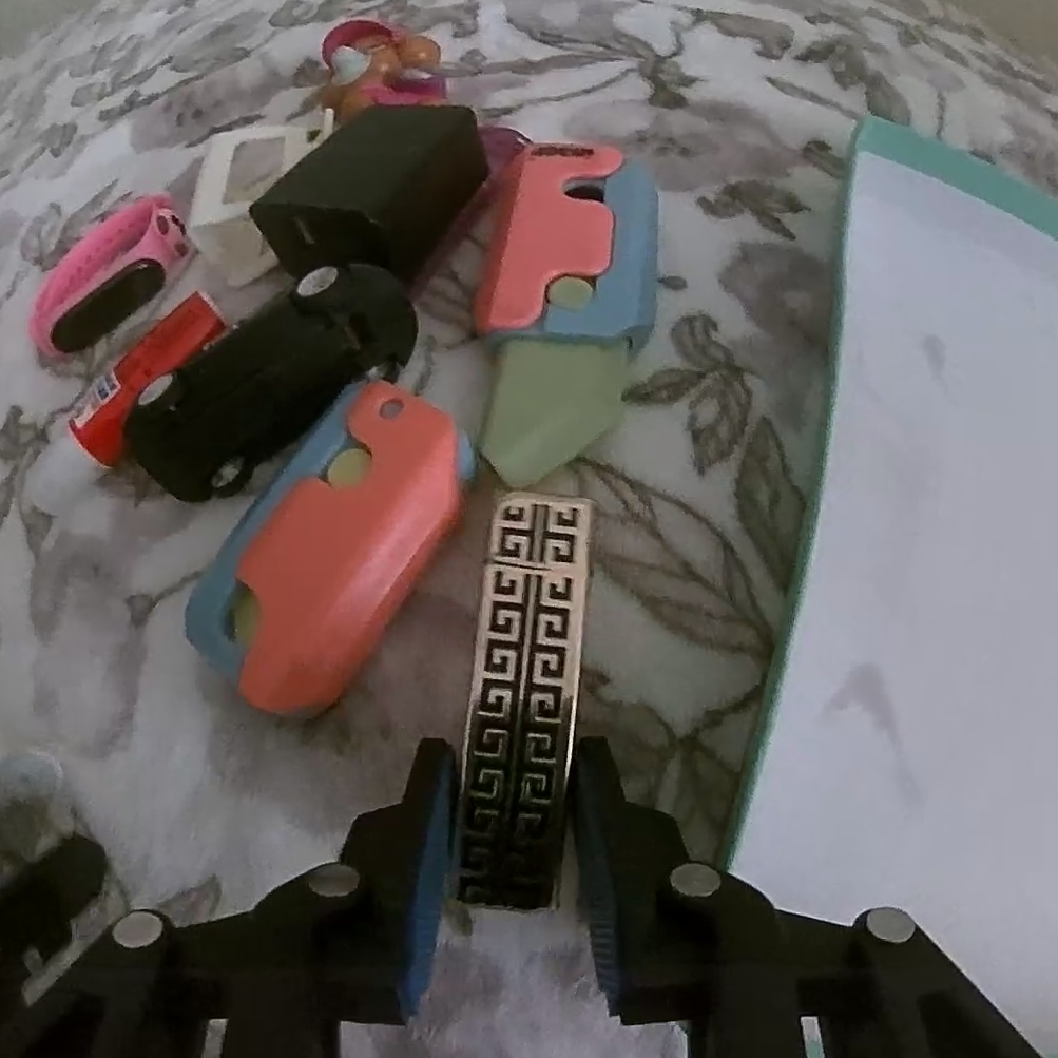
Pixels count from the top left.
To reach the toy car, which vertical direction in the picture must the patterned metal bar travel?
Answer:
up
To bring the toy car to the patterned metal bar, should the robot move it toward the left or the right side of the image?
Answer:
right
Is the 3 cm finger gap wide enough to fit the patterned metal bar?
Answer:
Yes.
